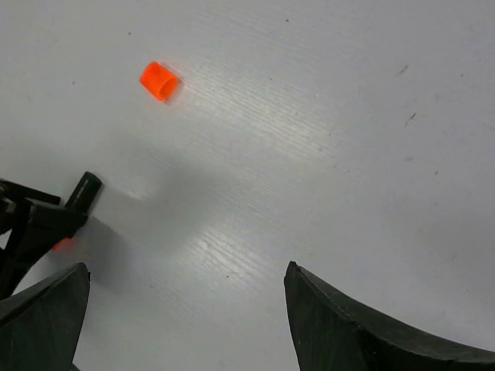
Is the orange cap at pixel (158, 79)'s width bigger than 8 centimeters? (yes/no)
No.

